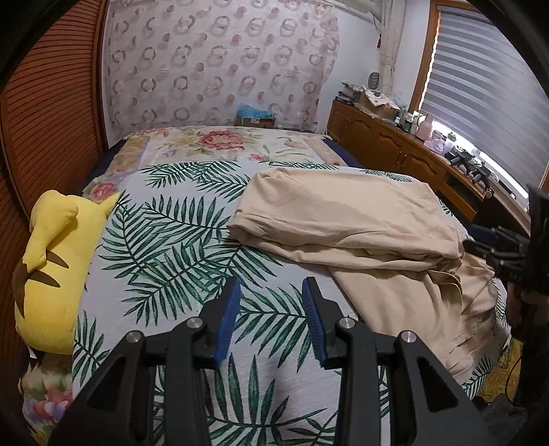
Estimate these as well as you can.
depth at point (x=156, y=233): 211 mm.
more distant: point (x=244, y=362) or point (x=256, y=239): Point (x=256, y=239).
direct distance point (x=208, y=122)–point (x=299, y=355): 2074 mm.
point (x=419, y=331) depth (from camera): 153 mm.
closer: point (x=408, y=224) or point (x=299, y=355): Point (x=299, y=355).
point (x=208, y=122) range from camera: 1775 mm.
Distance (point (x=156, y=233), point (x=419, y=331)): 297 mm.
